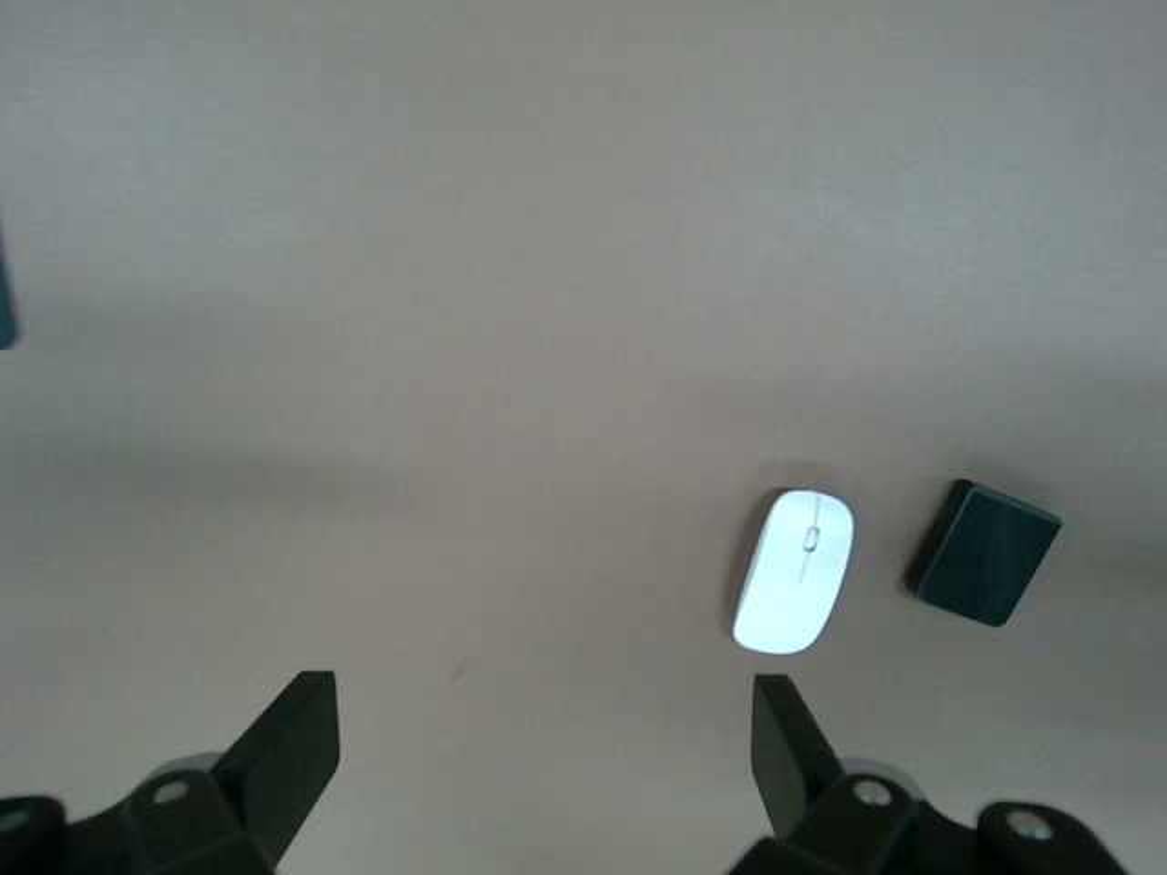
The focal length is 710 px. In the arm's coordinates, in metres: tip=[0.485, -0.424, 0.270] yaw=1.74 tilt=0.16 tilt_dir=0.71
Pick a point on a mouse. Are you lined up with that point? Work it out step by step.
Mouse: pixel (797, 567)
Spot straight below the gripper: (535, 450)
Error right in the image: about 0.159 m
Error up in the image: about -0.077 m
Image right, in the arm's axes = (cos(yaw), sin(yaw)) = (cos(1.74), sin(1.74)) = (-0.168, 0.986)
Image up, in the arm's axes = (-sin(yaw), cos(yaw)) = (-0.986, -0.168)
Move = error right * image right + error up * image up = 0.159 * (-0.168, 0.986) + (-0.077) * (-0.986, -0.168) = (0.049, 0.170) m
Target = tip + move = (0.485, -0.424) + (0.049, 0.170) = (0.534, -0.254) m
Distance to move = sqrt(0.049^2 + 0.170^2) = 0.177 m
Lined up (within 0.02 m)? 0.177 >= 0.02, so no
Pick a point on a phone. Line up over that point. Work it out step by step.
Phone: pixel (985, 549)
Spot straight below the gripper: (535, 450)
Error right in the image: about 0.288 m
Error up in the image: about -0.074 m
Image right, in the arm's axes = (cos(yaw), sin(yaw)) = (cos(1.74), sin(1.74)) = (-0.168, 0.986)
Image up, in the arm's axes = (-sin(yaw), cos(yaw)) = (-0.986, -0.168)
Move = error right * image right + error up * image up = 0.288 * (-0.168, 0.986) + (-0.074) * (-0.986, -0.168) = (0.025, 0.296) m
Target = tip + move = (0.485, -0.424) + (0.025, 0.296) = (0.510, -0.128) m
Distance to move = sqrt(0.025^2 + 0.296^2) = 0.297 m
Lined up to begin with (within 0.02 m)? 0.297 >= 0.02, so no
